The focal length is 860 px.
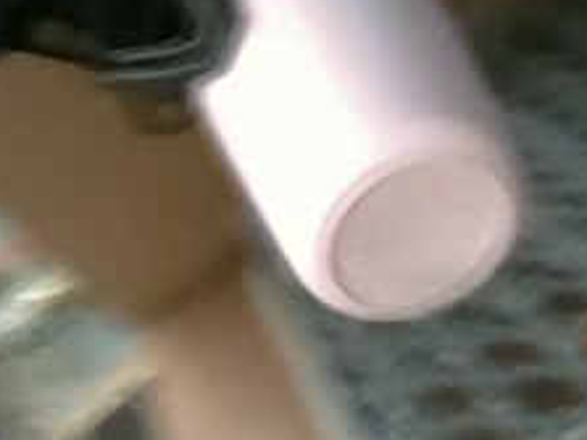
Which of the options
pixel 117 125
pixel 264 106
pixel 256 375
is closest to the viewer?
pixel 264 106

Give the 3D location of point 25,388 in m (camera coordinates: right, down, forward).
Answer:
(-0.686, 0.435, 2.361)

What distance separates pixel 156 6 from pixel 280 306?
554mm

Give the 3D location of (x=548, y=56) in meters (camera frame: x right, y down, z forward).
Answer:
(0.244, -0.155, 0.784)

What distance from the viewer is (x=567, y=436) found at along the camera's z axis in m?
0.438

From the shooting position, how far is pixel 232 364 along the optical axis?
84.0cm

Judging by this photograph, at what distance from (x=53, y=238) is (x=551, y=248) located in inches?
20.19

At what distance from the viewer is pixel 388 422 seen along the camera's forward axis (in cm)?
62.3

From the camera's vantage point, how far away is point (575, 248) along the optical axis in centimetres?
61.2

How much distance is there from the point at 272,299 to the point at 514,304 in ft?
0.937

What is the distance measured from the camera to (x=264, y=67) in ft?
0.902

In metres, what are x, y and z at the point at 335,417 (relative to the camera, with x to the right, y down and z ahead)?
(0.033, 0.145, 0.640)

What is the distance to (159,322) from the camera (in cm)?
98.8

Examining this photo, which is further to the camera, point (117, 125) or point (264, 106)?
point (117, 125)

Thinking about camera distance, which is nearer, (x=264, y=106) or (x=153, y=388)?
(x=264, y=106)

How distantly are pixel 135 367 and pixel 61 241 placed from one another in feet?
0.522

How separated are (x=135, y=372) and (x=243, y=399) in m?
0.198

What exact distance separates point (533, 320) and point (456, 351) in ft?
0.212

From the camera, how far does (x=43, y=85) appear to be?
83.7 cm

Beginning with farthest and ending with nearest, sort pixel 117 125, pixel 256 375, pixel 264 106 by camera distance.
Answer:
pixel 117 125
pixel 256 375
pixel 264 106

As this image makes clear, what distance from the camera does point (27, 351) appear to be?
232.6cm

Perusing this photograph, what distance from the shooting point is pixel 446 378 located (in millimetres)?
620

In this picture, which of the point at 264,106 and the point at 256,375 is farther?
the point at 256,375
